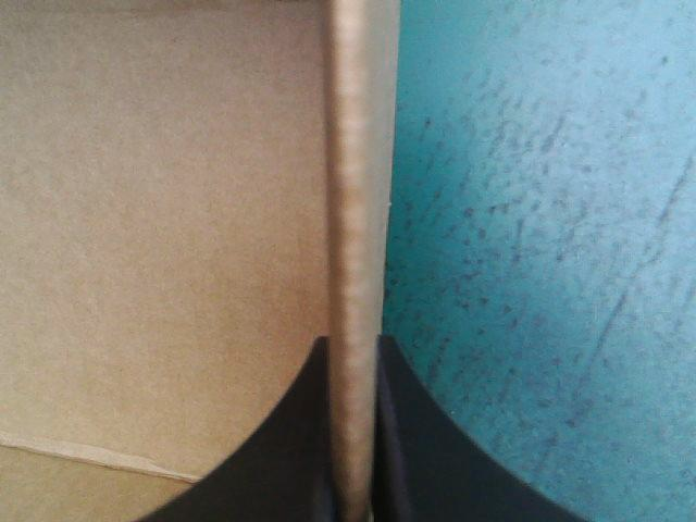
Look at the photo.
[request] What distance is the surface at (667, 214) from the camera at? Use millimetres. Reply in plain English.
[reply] It's roughly 198 mm from the lens.
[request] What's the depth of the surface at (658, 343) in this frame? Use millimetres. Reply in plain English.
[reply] Roughly 196 mm.
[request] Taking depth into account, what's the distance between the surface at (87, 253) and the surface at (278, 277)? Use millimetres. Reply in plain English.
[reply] Somewhere around 67 mm.
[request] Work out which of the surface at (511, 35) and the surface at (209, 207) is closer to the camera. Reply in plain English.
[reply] The surface at (209, 207) sits closer.
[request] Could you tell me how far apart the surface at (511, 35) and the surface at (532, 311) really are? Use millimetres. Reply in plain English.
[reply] About 112 mm, straight-line.
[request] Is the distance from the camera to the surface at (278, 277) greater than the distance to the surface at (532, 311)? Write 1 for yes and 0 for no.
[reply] 0
